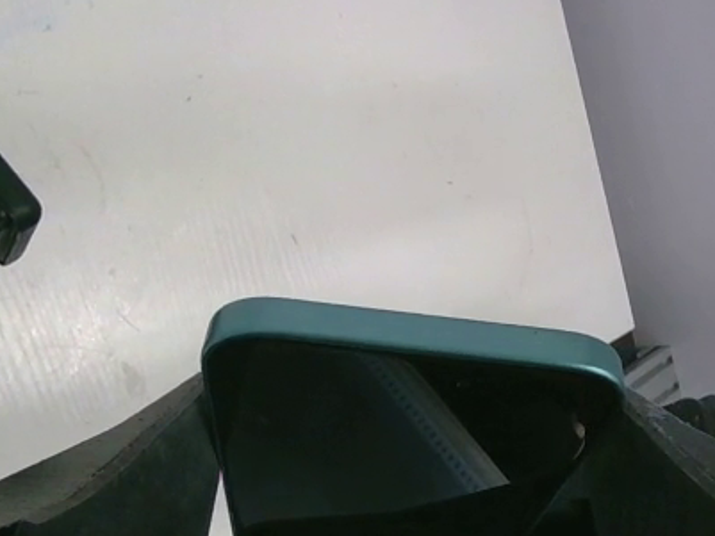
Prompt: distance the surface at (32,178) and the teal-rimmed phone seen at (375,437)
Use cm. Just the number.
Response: 28.0

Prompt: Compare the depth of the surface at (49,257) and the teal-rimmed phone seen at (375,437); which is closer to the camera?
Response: teal-rimmed phone seen at (375,437)

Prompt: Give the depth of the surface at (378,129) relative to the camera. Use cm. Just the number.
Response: 50.2

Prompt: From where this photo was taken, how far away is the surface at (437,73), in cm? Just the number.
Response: 55.0

